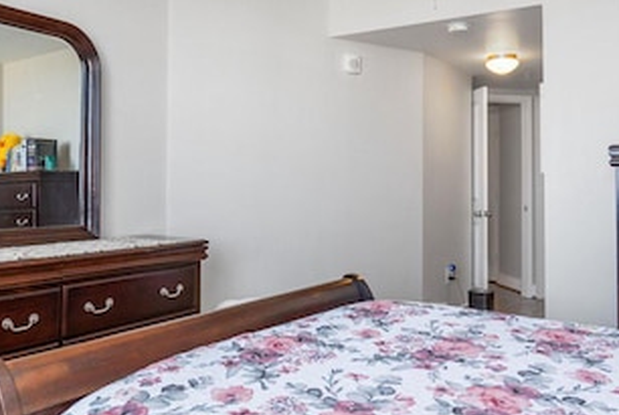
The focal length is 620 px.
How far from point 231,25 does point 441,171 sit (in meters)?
2.12

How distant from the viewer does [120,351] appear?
150cm

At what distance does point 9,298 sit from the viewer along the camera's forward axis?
218 centimetres

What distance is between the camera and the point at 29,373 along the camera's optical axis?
1.30m

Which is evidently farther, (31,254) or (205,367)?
(31,254)

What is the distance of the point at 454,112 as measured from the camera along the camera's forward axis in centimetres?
512

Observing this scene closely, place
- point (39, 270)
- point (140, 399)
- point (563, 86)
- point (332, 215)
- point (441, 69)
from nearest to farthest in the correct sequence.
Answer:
point (140, 399) → point (39, 270) → point (563, 86) → point (332, 215) → point (441, 69)

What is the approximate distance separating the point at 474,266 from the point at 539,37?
77.6 inches

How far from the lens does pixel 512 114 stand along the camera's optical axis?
6554mm

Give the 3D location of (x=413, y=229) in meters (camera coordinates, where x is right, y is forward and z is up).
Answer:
(0.75, 4.56, -0.15)

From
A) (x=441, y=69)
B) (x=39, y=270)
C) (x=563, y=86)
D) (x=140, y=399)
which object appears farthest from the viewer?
(x=441, y=69)

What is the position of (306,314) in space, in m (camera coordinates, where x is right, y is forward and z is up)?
(-0.01, 2.12, -0.35)

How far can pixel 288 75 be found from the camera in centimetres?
388

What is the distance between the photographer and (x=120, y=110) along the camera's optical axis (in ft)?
10.3

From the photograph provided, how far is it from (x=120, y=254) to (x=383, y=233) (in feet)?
7.35

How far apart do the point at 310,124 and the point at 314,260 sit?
2.86 ft

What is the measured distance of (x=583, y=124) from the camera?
3250mm

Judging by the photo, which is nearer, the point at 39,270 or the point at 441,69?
the point at 39,270

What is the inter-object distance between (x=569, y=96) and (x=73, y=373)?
285cm

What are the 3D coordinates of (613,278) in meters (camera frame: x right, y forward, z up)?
(1.53, 3.17, -0.35)

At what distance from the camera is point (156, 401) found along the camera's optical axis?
121 centimetres

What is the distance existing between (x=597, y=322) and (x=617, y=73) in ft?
4.14

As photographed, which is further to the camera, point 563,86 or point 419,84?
point 419,84
